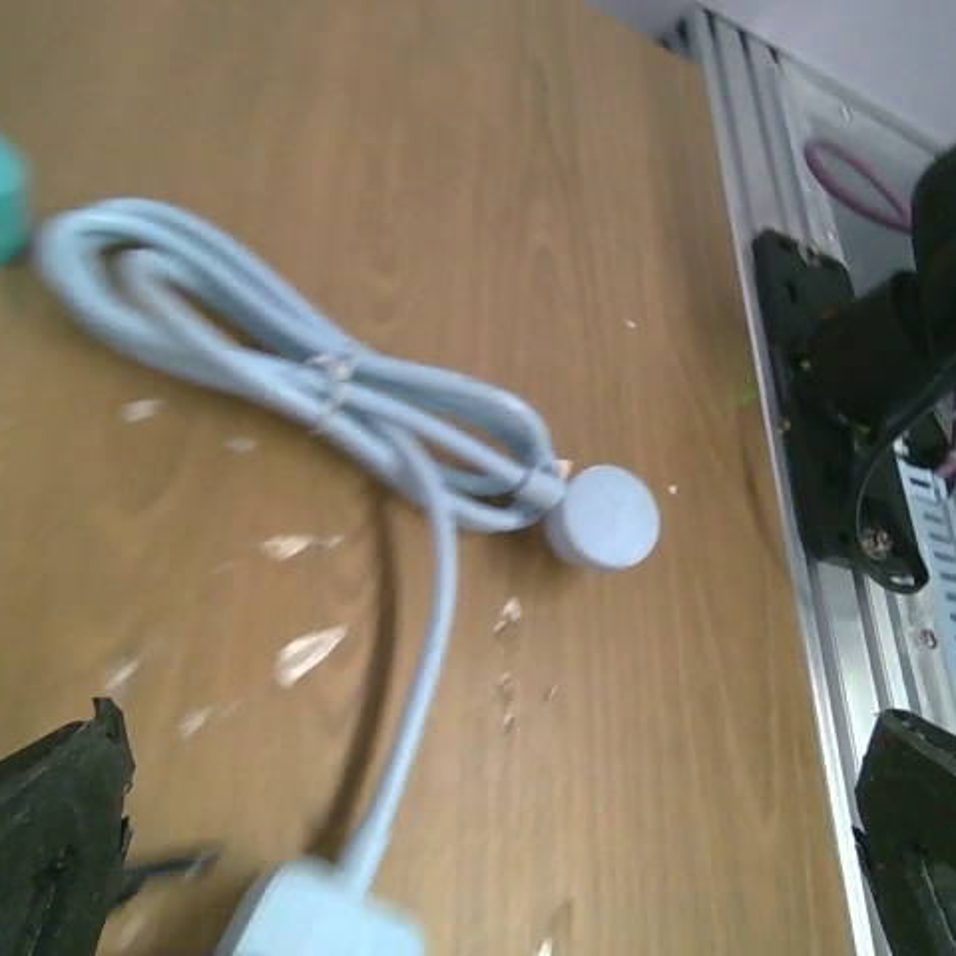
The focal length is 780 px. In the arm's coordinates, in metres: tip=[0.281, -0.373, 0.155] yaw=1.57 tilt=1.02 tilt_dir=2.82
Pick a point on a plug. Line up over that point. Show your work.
Plug: at (299, 911)
Where the gripper would land: (260, 844)
Error right in the image ≈ 0.005 m
Error up in the image ≈ -0.015 m
Image right, in the arm's axes = (cos(yaw), sin(yaw)) = (cos(1.57), sin(1.57)) = (0.001, 1.000)
Image up, in the arm's axes = (-sin(yaw), cos(yaw)) = (-1.000, 0.001)
Move = error right × image right + error up × image up = 0.005 × (0.001, 1.000) + (-0.015) × (-1.000, 0.001) = (0.015, 0.005) m
Target = tip + move = (0.281, -0.373) + (0.015, 0.005) = (0.296, -0.368) m
Distance to move = √(0.015² + 0.005²) = 0.016 m
Lined up to begin with (within 0.02 m)? 0.016 < 0.02, so yes
